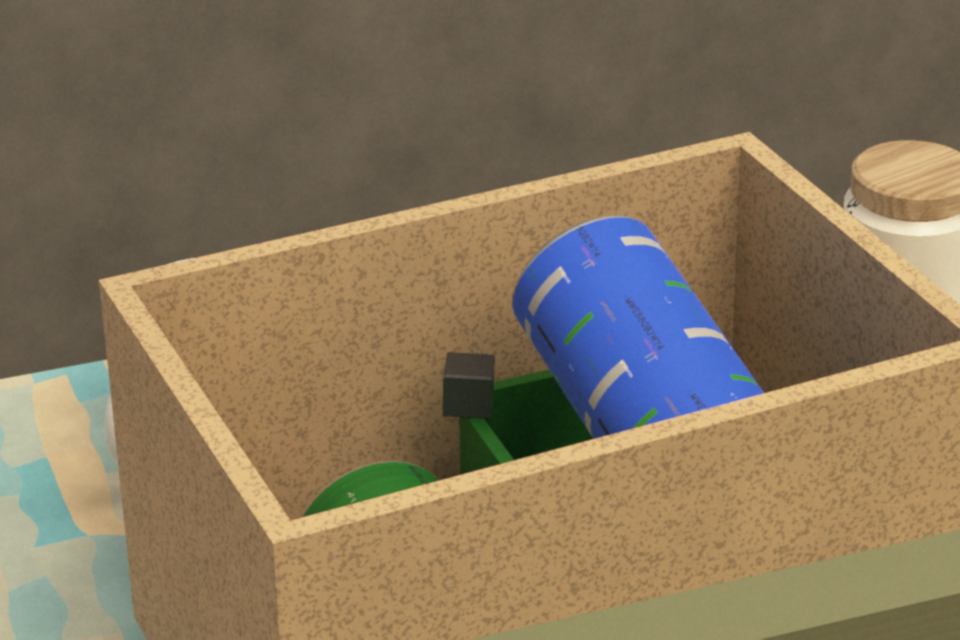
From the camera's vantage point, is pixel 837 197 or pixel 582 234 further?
pixel 837 197

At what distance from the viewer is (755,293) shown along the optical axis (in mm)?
1149

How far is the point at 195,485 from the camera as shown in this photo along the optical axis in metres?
0.965

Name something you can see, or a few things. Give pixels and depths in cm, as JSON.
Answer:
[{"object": "block", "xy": [468, 385], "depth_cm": 107.9}]

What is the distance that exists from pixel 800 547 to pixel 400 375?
0.685 feet

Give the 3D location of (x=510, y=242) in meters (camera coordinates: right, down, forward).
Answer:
(0.013, -0.033, 1.102)

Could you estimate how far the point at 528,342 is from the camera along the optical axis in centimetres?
113.2

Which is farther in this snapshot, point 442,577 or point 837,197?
point 837,197

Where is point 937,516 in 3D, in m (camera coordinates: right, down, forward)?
(0.180, 0.077, 1.014)

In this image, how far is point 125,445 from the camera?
3.483ft

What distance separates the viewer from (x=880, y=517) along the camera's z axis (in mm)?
1000

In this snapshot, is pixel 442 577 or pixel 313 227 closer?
pixel 442 577

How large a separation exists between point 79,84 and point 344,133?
0.176 m

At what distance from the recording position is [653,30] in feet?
5.480

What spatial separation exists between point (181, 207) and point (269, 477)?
1.772 feet

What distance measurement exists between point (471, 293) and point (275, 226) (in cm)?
56.0

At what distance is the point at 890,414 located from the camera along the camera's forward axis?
38.43 inches

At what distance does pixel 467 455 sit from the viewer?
1099 mm
